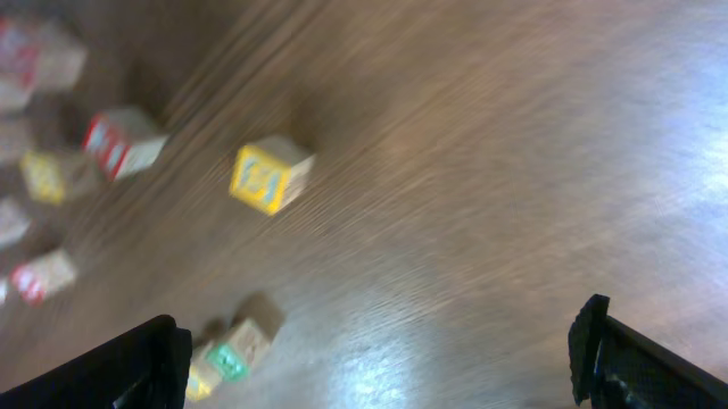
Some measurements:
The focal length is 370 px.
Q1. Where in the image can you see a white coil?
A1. The camera can't see the white coil from here.

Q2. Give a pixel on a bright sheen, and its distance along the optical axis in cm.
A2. (683, 125), 16.1 cm

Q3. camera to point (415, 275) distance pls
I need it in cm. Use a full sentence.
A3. Measured from the camera, point (415, 275) is 23.3 cm away.

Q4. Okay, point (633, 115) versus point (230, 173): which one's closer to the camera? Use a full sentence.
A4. Point (633, 115) and point (230, 173) differ in depth, and the closer of them is point (633, 115).

